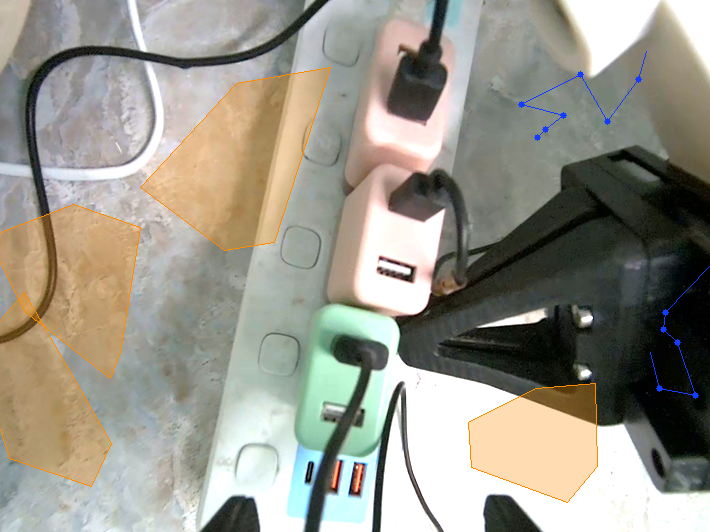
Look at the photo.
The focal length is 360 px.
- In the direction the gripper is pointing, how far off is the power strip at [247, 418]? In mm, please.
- 45 mm
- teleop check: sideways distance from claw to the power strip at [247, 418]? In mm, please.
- left 49 mm
